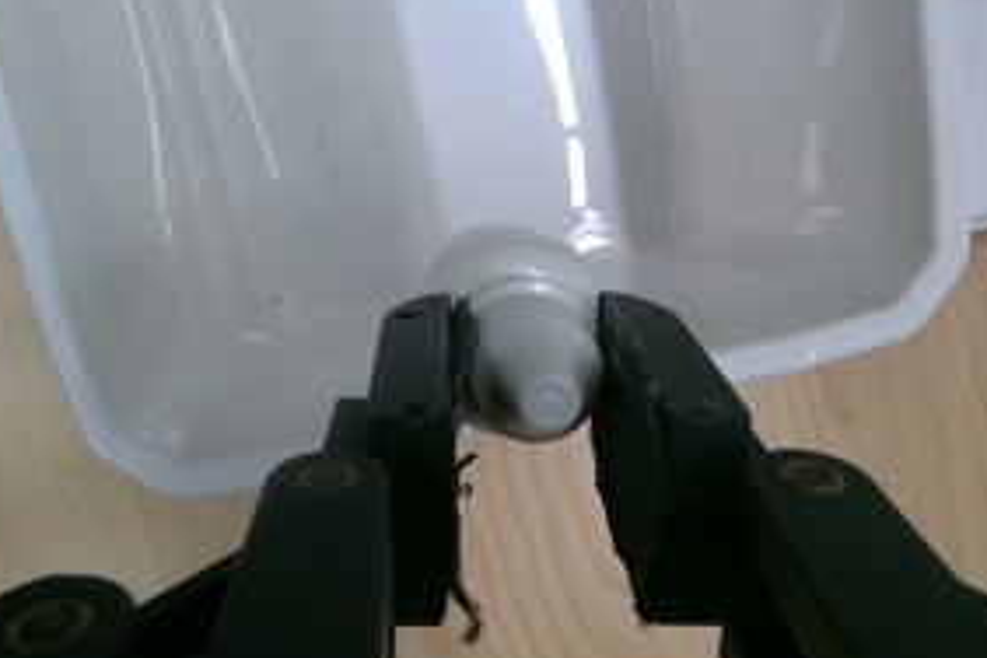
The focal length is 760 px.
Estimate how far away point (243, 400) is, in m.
0.187
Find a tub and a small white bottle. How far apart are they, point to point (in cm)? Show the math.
Tub: at (250, 162), depth ≈ 25.7 cm
Small white bottle: at (519, 309), depth ≈ 10.6 cm
Gap across the image ≈ 9.5 cm
Depth gap = 25.7 - 10.6 = 15.1 cm
Straight-line distance = √(gap across the image² + depth gap²) = √(9.5² + 15.1²) = 17.8 cm
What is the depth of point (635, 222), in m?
0.268
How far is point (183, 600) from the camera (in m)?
0.067
